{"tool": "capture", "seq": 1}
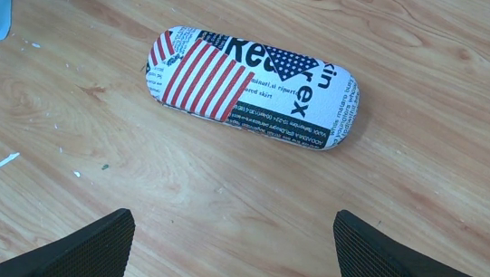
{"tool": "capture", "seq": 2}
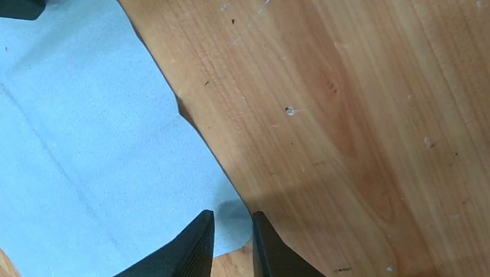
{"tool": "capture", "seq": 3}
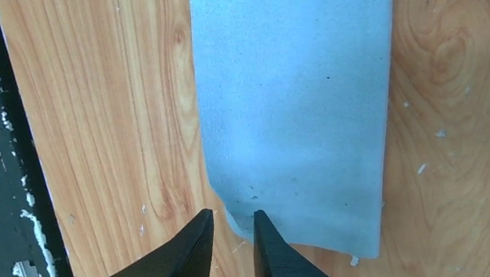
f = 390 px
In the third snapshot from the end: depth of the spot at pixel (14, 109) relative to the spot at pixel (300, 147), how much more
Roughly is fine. About 2 inches.
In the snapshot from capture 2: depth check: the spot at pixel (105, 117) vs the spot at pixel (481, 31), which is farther The spot at pixel (105, 117).
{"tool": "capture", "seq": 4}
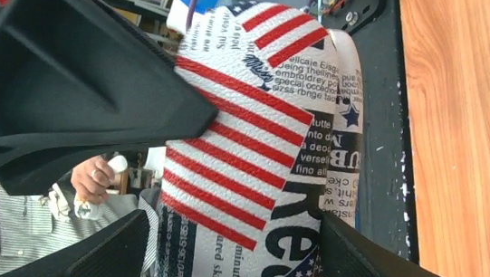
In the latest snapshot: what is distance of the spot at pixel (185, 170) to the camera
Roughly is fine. About 5 inches.
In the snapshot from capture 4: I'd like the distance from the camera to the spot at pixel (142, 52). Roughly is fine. About 5 inches.
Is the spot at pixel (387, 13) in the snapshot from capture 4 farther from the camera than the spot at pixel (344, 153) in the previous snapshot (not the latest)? Yep.
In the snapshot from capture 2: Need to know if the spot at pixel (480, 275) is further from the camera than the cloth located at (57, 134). Nope.
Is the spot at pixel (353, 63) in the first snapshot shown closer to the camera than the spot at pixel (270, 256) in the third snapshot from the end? Nope.
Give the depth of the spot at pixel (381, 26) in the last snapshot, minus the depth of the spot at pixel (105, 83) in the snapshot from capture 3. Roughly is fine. 9 inches.
